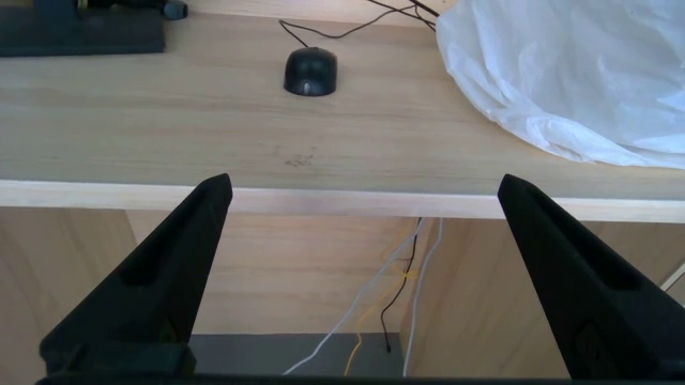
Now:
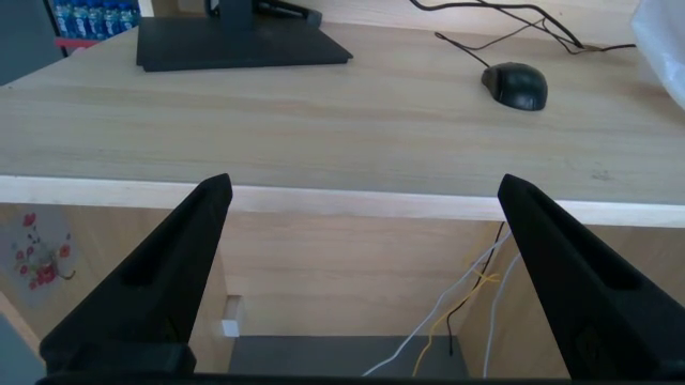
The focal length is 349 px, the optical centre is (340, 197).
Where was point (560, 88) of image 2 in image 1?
[379, 75]
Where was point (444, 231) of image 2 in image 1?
[361, 226]
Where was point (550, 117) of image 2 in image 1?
[330, 102]
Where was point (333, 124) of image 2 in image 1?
[70, 110]
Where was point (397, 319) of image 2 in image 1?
[332, 315]
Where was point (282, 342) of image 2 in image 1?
[217, 338]
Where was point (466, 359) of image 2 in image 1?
[400, 357]
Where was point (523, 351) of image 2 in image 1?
[438, 348]
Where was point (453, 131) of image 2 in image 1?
[196, 116]
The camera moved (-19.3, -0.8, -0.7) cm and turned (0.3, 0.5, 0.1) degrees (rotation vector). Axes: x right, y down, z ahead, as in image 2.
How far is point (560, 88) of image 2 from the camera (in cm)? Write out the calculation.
In image 1: (379, 75)
Lens distortion: small
Without the rotation = (379, 75) rotated by (-0.3, -0.5, -0.1) degrees = (376, 77)
Disparity in x = 376 - 560 = -184 px
Pixels from centre = 376 - 340 = 36 px
Depth = (focal length * move right - pixels from centre * move ahead) / disparity = (349 * (-19.3) - 36 * (-0.7)) / (-184) = (-6735.7 - (-25.2)) / (-184) = -6710.5 / (-184) = 36.5 cm
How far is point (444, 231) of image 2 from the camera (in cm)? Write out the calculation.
In image 1: (361, 226)
Lens distortion: small
Without the rotation = (361, 226) rotated by (-0.3, -0.5, -0.1) degrees = (358, 228)
Disparity in x = 358 - 444 = -86 px
Pixels from centre = 358 - 340 = 18 px
Depth = (focal length * move right - pixels from centre * move ahead) / disparity = (349 * (-19.3) - 18 * (-0.7)) / (-86) = (-6735.7 - (-12.6)) / (-86) = -6723.1 / (-86) = 78.2 cm
